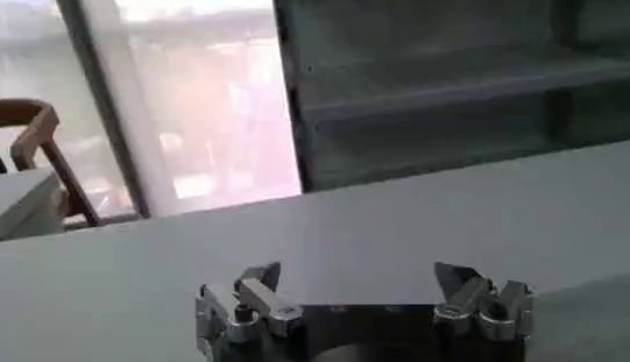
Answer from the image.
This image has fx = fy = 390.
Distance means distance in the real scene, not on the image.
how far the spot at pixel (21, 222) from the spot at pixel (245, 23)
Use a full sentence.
The estimated distance from the spot at pixel (245, 23) to the spot at pixel (21, 222) is 1077 mm.
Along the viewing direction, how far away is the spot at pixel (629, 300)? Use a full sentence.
From the viewpoint of this photo, the spot at pixel (629, 300) is 229 mm away.
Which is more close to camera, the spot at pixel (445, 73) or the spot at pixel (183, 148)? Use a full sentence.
In the depth comparison of the spot at pixel (445, 73) and the spot at pixel (183, 148), the closer one is the spot at pixel (445, 73).
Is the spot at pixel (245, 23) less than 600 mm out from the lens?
no
